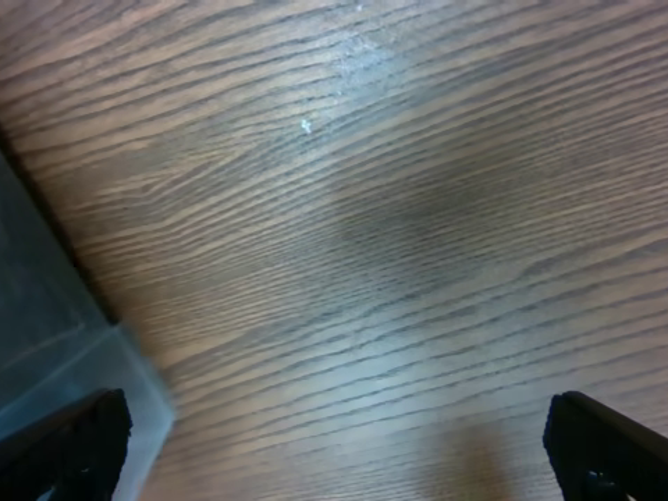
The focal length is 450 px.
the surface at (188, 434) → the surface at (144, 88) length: 8.0 inches
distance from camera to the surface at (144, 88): 8.3 inches
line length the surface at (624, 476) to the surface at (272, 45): 7.6 inches
